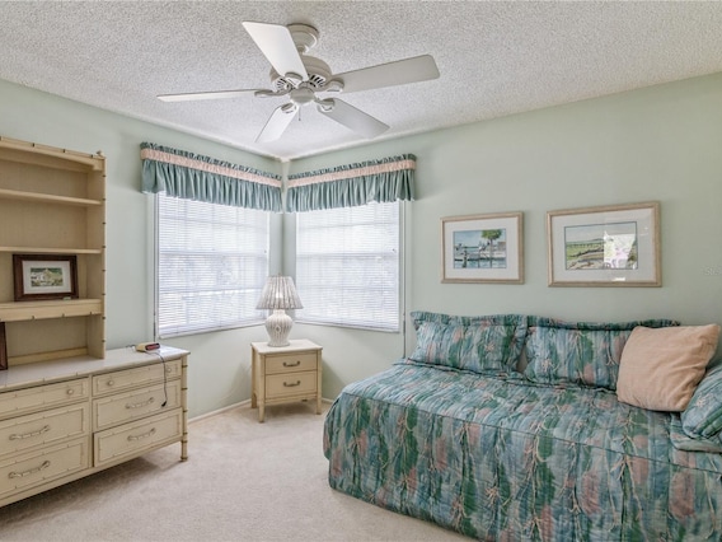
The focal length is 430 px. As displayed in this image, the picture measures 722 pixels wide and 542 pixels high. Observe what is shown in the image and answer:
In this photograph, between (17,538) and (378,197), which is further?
(378,197)

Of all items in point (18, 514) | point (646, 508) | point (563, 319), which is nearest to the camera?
point (646, 508)

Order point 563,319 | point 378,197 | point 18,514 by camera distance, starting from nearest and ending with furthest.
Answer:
point 18,514 < point 563,319 < point 378,197

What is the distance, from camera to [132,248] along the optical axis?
10.8 ft

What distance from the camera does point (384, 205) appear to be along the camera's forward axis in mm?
4011

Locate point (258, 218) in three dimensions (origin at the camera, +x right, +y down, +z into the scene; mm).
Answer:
(-1075, -553, 4419)

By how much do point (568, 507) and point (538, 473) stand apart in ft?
0.56

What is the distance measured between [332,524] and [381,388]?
81 centimetres

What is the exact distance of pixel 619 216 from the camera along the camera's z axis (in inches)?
116

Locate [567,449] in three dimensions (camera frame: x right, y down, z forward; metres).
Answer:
(0.95, 0.83, 2.01)

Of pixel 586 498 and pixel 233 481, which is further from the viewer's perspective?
pixel 233 481

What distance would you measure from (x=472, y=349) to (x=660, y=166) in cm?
172

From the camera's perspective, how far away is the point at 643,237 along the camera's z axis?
9.45 ft

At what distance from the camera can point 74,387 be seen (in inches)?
96.0

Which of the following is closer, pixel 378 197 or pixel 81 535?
pixel 81 535

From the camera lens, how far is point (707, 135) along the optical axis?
2729 mm

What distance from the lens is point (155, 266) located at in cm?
344

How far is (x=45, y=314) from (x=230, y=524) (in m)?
1.68

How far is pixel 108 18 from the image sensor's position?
6.46 feet

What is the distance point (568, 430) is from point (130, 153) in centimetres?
349

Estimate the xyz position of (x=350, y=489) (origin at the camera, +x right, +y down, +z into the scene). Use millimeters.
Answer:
(-69, 1330, 2599)

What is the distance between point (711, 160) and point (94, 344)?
4.17 meters

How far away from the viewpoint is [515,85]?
2817 millimetres
